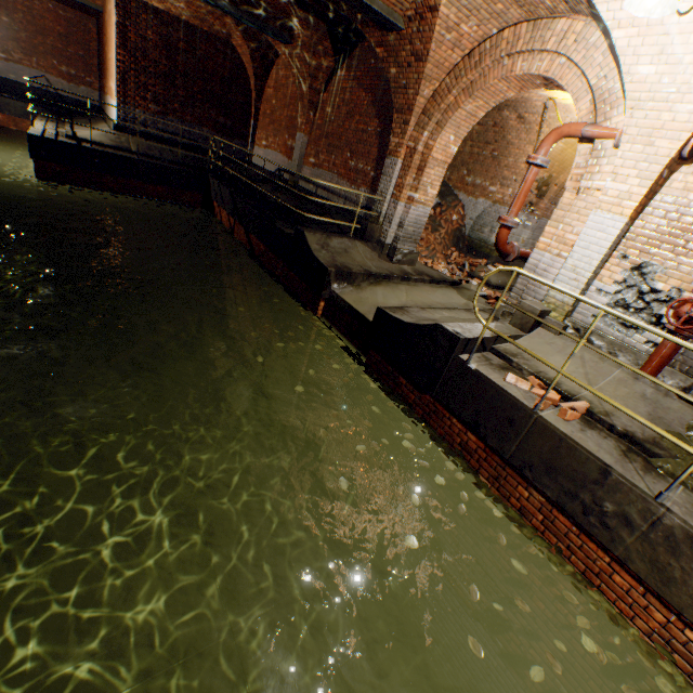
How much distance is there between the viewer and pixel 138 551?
20.9 ft

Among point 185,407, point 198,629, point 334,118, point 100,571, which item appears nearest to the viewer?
point 198,629

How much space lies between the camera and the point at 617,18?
4.18 m

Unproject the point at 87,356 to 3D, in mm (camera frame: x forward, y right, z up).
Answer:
(10492, -7853, -311)

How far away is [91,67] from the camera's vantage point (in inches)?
717

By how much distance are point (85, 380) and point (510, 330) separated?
10.8 meters

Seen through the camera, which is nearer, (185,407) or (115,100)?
(185,407)

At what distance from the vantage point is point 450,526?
4.96 metres

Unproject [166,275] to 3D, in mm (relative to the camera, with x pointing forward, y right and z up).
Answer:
(13992, -7280, 2864)

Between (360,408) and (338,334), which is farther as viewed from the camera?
(338,334)

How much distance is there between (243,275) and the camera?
35.6 ft

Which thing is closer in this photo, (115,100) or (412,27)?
(412,27)

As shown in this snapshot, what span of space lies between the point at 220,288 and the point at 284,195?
159 inches

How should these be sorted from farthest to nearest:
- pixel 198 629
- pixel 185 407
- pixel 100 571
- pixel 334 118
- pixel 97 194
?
1. pixel 97 194
2. pixel 334 118
3. pixel 185 407
4. pixel 100 571
5. pixel 198 629

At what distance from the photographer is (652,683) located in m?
3.22

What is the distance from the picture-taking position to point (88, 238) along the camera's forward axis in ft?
39.3

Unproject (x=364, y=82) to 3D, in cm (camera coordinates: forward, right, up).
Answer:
(926, 48, 704)

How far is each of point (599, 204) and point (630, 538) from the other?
14.4 feet

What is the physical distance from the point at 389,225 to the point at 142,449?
801 cm

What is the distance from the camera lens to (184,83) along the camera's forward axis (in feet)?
42.4

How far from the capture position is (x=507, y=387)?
170 inches

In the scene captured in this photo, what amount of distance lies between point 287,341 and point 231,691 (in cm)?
631

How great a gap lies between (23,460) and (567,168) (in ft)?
54.0
